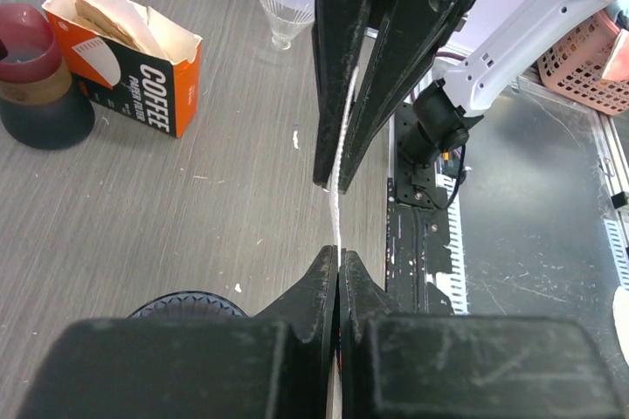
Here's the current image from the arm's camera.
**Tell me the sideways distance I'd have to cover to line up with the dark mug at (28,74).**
29.0 cm left

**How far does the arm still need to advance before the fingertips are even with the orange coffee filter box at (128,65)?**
Approximately 29.9 cm

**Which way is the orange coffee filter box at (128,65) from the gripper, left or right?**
Left

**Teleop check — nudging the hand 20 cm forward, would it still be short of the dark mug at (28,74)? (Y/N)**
Y

